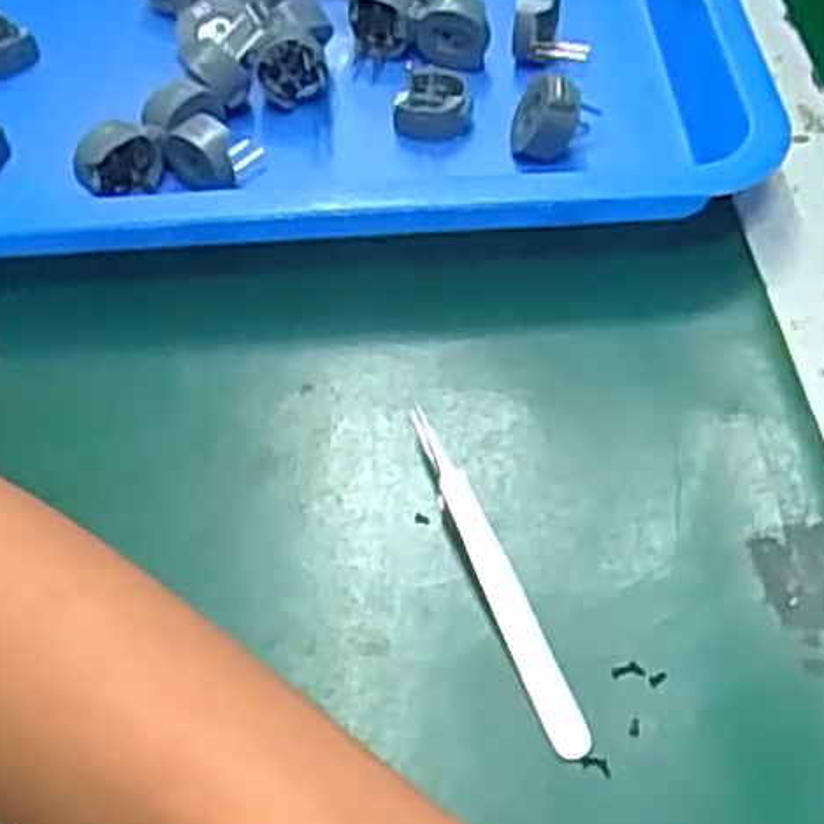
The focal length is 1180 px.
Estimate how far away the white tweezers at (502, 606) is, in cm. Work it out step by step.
Edges: (417, 407), (582, 761)
Actual size across the view ≈ 10.4 cm
Apparent size = √((582 − 417)² + (761 − 407)²) = 391 px
Distance from the camera = focal length × actual size / apparent size = 1180 × 10.4 / 391 = 31.4 cm
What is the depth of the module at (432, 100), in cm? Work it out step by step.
Edges: (392, 104), (472, 104)
Actual size across the view ≈ 2.9 cm
Apparent size = 472 − 392 = 80 px
Distance from the camera = focal length × actual size / apparent size = 1180 × 2.9 / 80 = 42.8 cm
